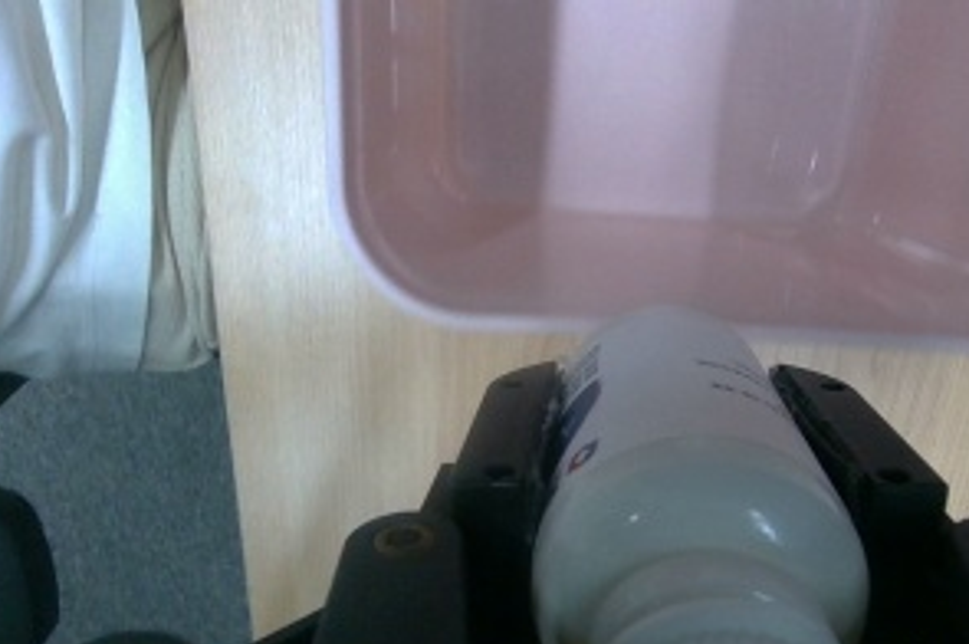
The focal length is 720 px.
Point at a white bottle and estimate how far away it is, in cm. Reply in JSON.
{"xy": [698, 573], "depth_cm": 6.2}
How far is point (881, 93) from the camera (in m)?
0.243
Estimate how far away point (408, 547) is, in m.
0.070
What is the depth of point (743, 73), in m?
0.241
